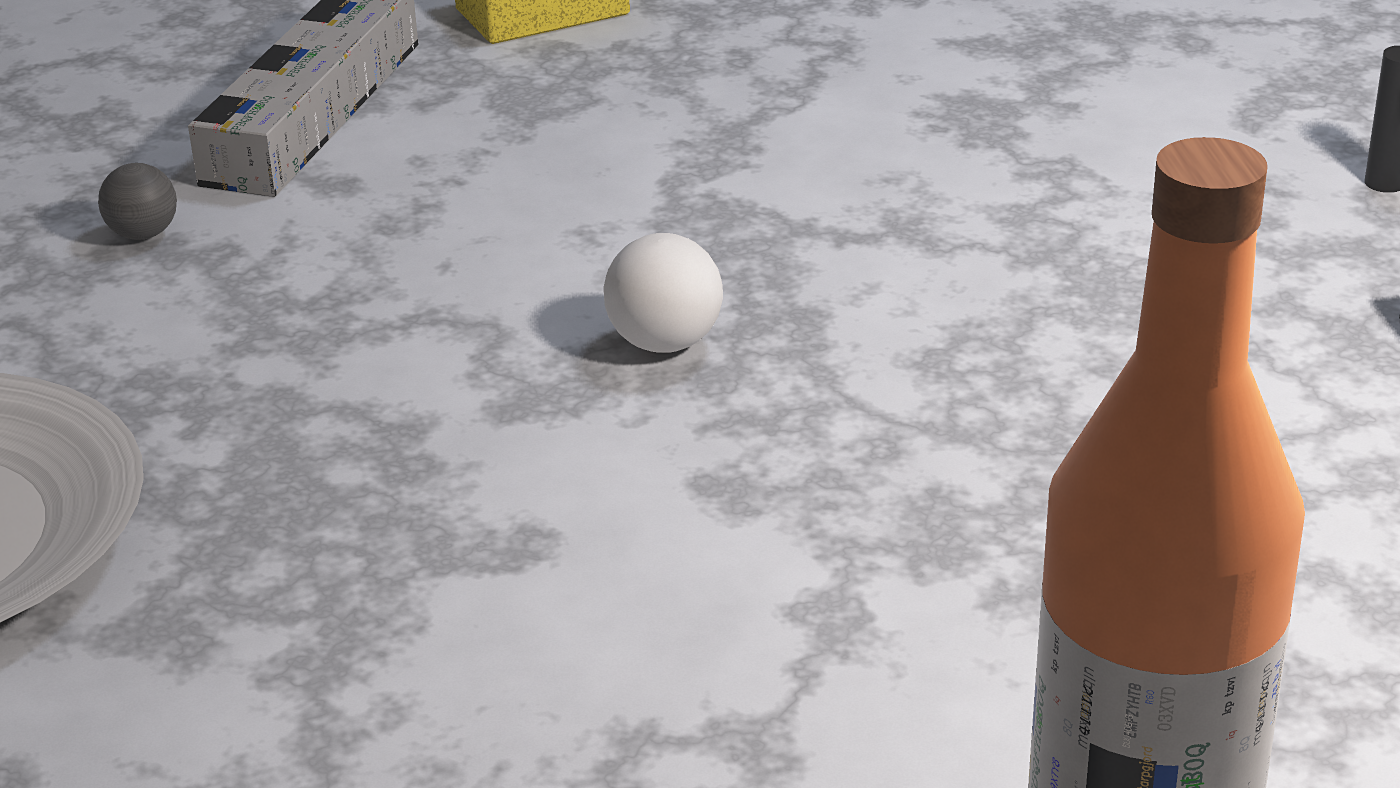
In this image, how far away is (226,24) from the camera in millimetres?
1467

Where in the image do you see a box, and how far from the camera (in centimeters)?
(300,94), 129.8 centimeters

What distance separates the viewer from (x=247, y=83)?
1.311 m

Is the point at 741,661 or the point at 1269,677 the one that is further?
the point at 741,661

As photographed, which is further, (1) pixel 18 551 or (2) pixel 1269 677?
(1) pixel 18 551

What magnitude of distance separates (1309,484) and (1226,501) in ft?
1.226

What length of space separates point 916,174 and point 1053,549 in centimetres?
58.9

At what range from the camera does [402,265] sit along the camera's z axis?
1216 mm

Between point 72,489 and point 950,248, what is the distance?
1.489ft

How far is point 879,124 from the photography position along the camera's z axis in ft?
4.377

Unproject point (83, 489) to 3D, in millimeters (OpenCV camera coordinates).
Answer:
(-269, 42, 1040)

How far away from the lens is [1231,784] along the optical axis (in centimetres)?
73.8

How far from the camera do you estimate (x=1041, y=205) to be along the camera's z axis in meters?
1.252

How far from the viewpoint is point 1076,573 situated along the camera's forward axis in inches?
27.87

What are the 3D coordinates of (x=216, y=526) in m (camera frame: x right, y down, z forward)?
(-0.210, 0.057, 1.033)

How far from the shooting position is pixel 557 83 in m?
1.387

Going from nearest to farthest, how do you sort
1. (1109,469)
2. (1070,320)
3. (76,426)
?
(1109,469) < (76,426) < (1070,320)

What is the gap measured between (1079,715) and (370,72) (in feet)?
2.511
